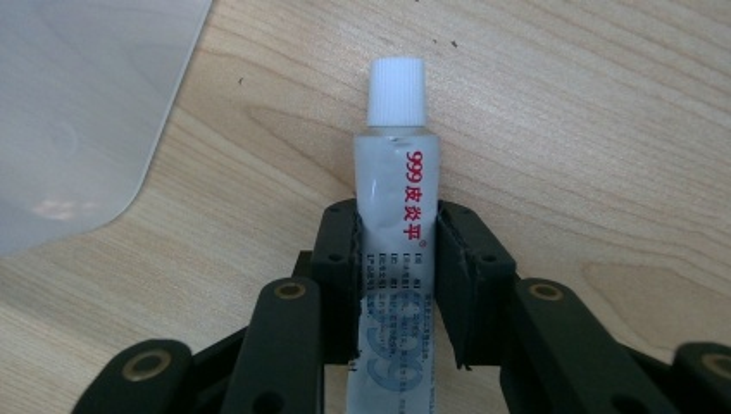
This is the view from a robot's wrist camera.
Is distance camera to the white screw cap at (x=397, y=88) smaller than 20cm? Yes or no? yes
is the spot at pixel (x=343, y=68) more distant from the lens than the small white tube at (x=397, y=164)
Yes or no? yes
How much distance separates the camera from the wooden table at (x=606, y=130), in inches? 4.2in
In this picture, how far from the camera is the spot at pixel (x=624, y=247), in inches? 4.3in
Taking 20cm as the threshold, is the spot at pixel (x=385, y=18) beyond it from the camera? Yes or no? no
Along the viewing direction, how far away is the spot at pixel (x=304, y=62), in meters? 0.107m
